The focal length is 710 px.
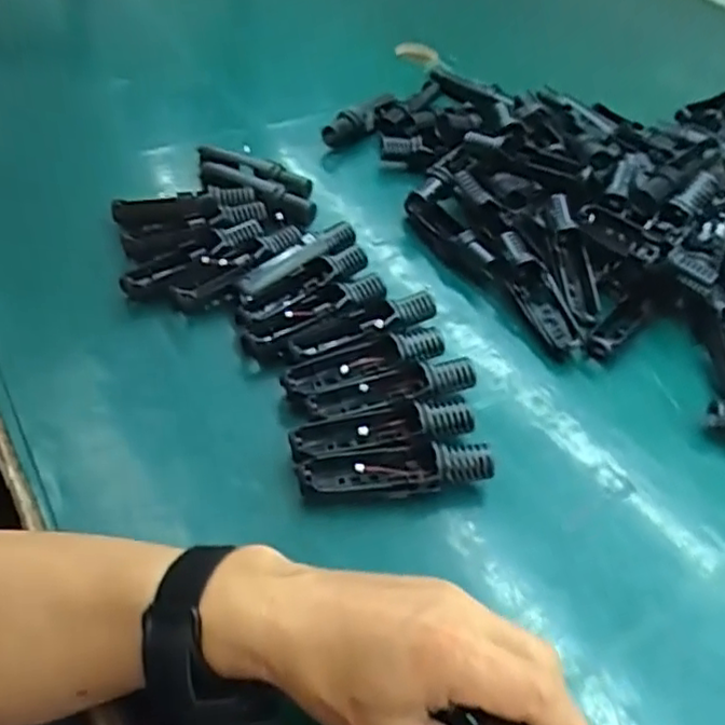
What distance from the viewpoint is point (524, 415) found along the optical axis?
49.4cm

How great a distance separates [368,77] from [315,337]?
0.582m

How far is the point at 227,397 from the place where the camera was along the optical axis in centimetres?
50.9

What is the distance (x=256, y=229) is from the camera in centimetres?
59.9

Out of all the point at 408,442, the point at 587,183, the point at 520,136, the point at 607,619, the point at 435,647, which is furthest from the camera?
the point at 520,136

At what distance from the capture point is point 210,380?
526 millimetres

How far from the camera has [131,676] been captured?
12.55 inches

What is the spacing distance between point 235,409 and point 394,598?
0.751 feet

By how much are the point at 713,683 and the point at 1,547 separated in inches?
14.87

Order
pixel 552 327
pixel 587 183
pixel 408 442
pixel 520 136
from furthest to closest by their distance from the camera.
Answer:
pixel 520 136, pixel 587 183, pixel 552 327, pixel 408 442

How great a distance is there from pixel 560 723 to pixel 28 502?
327 millimetres

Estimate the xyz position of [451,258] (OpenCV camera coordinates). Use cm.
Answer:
(7.7, -9.0, 61.1)

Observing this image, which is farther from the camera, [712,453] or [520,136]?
[520,136]

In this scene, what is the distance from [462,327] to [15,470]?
0.334 metres

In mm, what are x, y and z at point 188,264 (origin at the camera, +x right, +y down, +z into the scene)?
(-142, -80, 576)

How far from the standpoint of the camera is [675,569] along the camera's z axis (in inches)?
17.00

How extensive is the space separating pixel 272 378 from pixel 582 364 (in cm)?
24.3

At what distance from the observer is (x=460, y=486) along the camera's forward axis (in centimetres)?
44.7

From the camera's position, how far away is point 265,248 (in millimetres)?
570

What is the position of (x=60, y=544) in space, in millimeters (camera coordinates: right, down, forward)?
(-148, 89, 347)

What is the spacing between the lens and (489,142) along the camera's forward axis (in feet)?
2.227

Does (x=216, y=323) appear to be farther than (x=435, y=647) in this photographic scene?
Yes

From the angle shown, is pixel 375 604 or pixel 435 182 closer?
pixel 375 604
